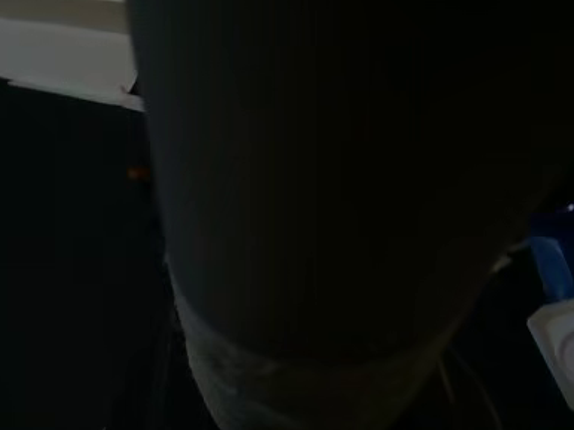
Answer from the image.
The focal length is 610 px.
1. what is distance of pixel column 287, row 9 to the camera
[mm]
approximately 42 mm
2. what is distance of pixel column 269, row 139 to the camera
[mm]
approximately 46 mm
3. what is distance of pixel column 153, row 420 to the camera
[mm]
approximately 64 mm
